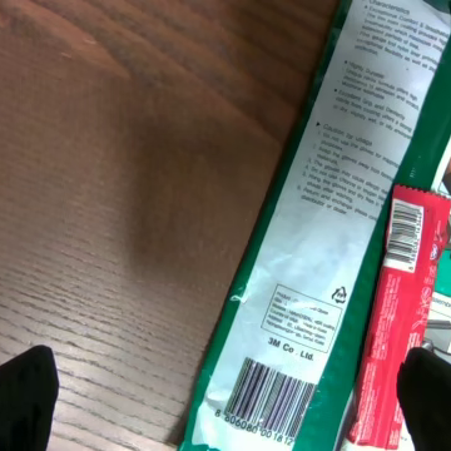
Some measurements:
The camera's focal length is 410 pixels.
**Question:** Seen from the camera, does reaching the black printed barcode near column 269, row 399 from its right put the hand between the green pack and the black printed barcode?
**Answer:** yes

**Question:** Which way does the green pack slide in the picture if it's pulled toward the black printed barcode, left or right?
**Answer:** left

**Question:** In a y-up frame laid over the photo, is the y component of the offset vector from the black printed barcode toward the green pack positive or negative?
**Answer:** positive

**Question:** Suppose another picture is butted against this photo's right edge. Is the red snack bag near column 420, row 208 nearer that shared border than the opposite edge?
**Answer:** yes

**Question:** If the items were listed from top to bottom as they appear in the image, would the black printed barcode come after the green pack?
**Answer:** yes

